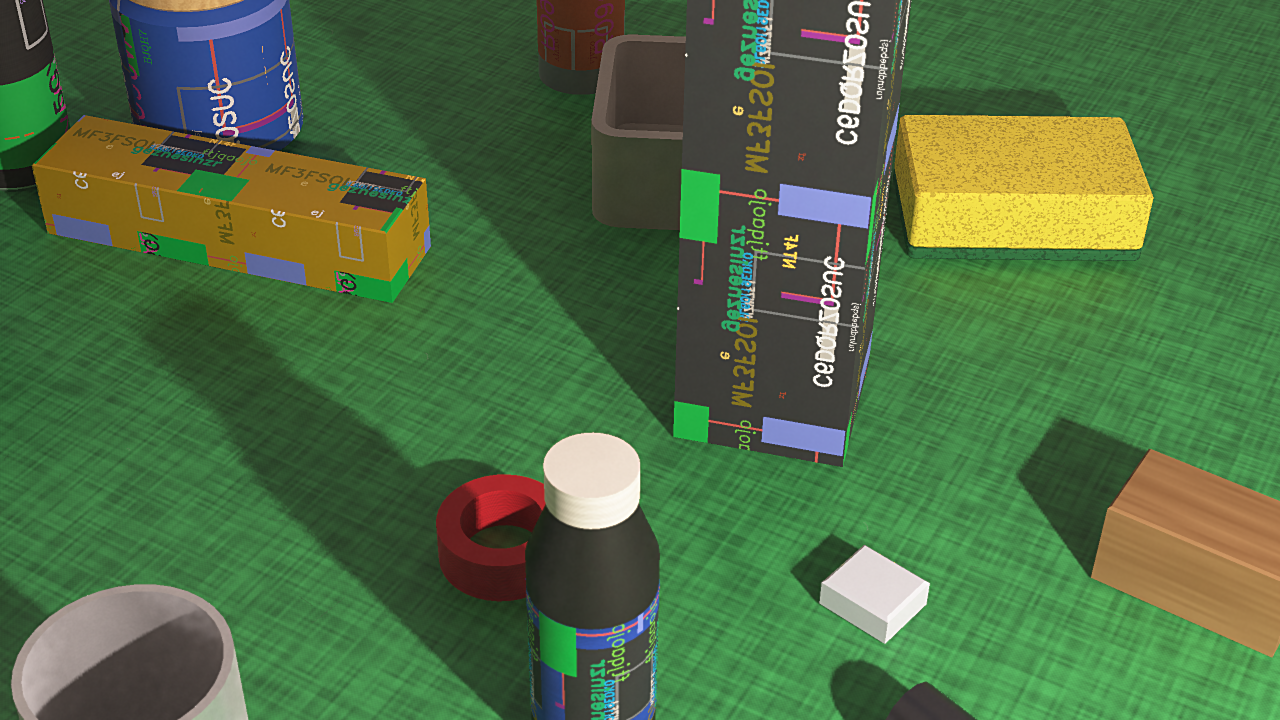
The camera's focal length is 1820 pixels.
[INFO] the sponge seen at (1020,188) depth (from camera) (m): 0.848
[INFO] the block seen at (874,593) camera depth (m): 0.679
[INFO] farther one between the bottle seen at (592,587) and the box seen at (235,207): box
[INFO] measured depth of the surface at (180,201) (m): 0.835
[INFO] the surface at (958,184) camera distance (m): 0.850
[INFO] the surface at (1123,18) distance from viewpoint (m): 1.052
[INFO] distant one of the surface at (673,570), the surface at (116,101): surface at (116,101)
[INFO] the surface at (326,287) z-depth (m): 0.841
